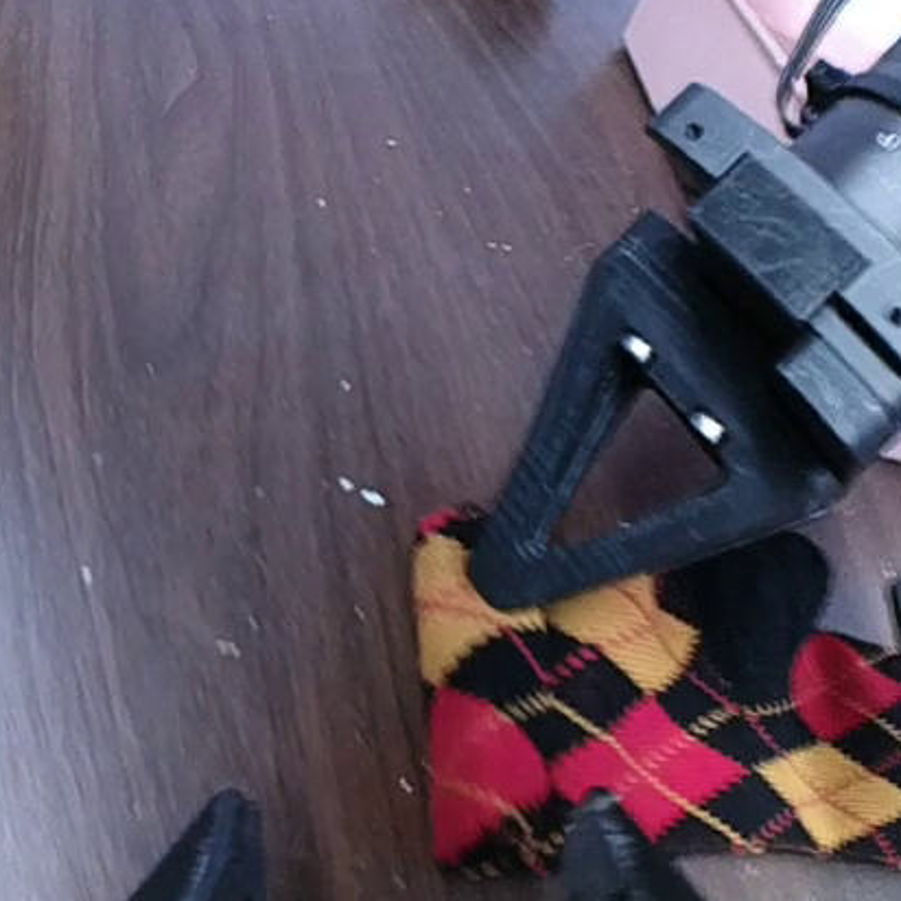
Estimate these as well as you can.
What is the lateral distance, with direction, from the gripper tips to the argyle sock at (687, 694), in m? Format: JSON Positive means right.
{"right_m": 0.070}
How far ahead, along the approach direction, is the argyle sock at (687, 694) from the gripper fingers, in m? Format: JSON
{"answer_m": 0.064}
